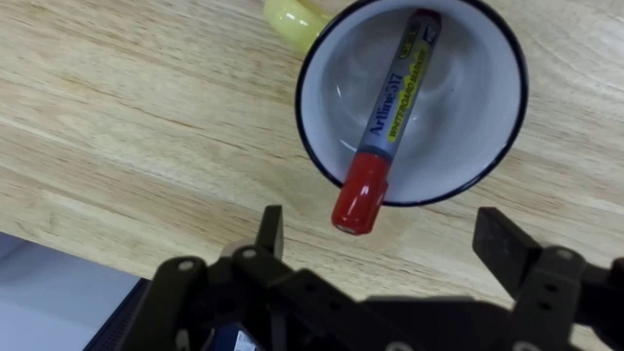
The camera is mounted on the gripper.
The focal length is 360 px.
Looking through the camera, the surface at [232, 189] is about 291 millimetres away.
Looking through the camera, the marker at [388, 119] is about 168 millimetres away.
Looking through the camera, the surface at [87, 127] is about 284 millimetres away.
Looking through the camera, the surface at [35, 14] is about 248 millimetres away.
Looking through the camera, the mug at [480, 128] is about 174 millimetres away.
